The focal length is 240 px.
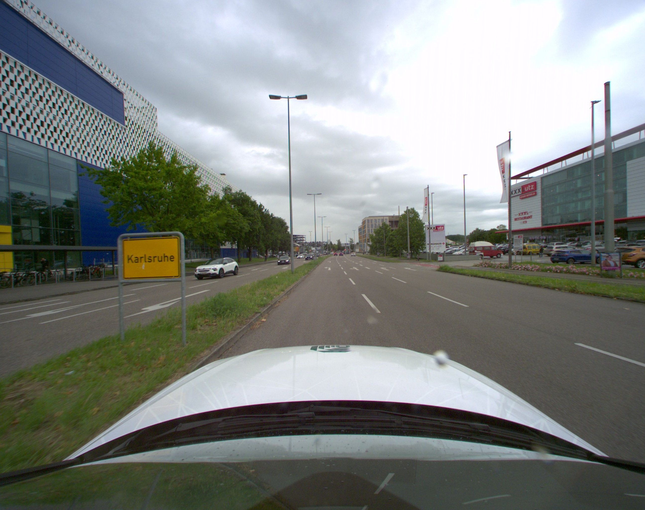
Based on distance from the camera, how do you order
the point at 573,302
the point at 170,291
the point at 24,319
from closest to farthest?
the point at 24,319
the point at 573,302
the point at 170,291

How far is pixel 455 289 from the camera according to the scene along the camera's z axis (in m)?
10.5

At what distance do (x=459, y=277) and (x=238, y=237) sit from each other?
35281mm

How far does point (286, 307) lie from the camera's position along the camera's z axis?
22.8ft

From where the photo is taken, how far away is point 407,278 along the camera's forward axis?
15201 mm

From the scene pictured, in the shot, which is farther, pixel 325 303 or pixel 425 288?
pixel 425 288

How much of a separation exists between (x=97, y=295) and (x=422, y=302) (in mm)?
14467

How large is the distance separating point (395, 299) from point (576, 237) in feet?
273

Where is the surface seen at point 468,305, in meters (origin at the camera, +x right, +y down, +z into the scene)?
(4.21, 1.53, 7.21)

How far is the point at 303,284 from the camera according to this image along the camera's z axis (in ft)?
40.3

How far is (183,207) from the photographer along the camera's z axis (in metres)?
28.1

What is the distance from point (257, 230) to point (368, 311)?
4529cm

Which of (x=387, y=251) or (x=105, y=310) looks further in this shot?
(x=387, y=251)

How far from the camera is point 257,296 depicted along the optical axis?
7856 millimetres

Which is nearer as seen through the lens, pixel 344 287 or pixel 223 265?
pixel 344 287

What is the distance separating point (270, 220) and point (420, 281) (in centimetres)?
5020

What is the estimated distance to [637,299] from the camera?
24.9 feet

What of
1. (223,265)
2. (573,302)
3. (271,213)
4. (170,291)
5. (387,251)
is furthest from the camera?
(387,251)

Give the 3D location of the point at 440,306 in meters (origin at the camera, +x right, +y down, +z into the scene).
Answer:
(3.35, 1.53, 7.13)

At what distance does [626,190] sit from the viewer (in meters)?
60.0

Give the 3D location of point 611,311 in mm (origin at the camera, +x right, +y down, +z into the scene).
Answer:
(7421, 1490, 6303)

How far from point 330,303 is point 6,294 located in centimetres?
1751

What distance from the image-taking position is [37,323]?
19.4ft
